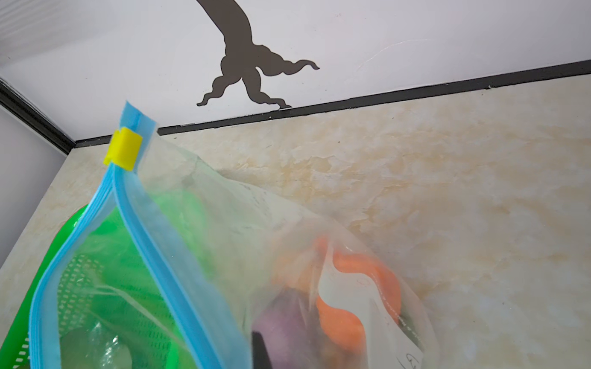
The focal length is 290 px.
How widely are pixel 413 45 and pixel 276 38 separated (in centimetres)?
20.0

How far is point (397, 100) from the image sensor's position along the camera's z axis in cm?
48.9

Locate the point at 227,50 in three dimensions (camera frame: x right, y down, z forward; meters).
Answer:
(-0.119, -0.216, 0.480)

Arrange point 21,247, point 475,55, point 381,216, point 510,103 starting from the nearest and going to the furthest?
1. point 381,216
2. point 510,103
3. point 475,55
4. point 21,247

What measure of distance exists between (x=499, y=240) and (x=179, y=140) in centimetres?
52.2

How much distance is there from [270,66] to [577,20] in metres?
0.391

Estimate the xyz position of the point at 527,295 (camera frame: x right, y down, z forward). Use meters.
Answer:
(0.209, 0.096, 0.308)

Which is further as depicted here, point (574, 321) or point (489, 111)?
point (489, 111)

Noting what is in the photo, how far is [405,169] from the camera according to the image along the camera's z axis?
40.6 centimetres

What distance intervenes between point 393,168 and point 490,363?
213 mm

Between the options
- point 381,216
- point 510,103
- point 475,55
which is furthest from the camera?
point 475,55

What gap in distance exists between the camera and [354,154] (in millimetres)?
439

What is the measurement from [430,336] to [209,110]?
503 mm

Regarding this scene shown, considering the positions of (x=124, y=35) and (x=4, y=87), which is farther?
(x=4, y=87)

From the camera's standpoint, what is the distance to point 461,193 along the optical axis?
0.373 metres

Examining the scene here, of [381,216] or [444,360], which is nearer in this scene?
[444,360]

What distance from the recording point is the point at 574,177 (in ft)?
1.163

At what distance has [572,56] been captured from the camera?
1.470ft

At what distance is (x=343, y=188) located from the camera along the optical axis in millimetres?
414

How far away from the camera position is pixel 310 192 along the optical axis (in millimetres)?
424

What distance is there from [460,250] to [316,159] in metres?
0.207

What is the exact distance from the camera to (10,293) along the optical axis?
472 mm

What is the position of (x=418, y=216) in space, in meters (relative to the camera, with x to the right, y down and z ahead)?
(0.140, 0.035, 0.370)
